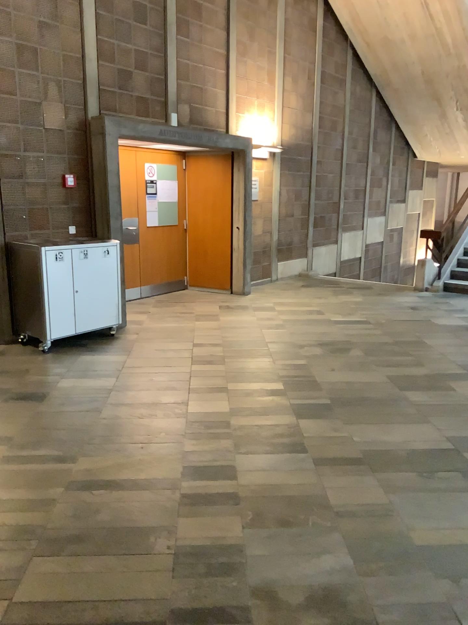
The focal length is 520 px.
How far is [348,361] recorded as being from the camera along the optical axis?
4715 millimetres

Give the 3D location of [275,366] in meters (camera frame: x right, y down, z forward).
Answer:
(0.36, 0.49, 4.57)

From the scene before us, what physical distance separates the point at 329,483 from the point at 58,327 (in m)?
3.15

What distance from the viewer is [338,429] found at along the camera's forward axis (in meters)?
3.39

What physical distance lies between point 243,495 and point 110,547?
2.32ft

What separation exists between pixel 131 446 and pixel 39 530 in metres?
0.83

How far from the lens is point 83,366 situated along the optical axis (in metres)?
4.53

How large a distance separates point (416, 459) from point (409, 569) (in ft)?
3.15

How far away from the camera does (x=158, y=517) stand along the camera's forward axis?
2467mm

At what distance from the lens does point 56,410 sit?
3.65 meters

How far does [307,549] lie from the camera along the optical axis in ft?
7.38

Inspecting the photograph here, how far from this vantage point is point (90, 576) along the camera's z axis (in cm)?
210

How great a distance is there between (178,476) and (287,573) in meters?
0.90

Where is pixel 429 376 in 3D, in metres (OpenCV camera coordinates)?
(1.64, 0.55, 4.38)

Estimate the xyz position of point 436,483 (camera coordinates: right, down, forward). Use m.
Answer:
(1.07, 0.92, 2.77)

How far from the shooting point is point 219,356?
481 cm

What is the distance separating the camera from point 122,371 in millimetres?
4418

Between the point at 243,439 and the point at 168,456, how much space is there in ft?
1.63
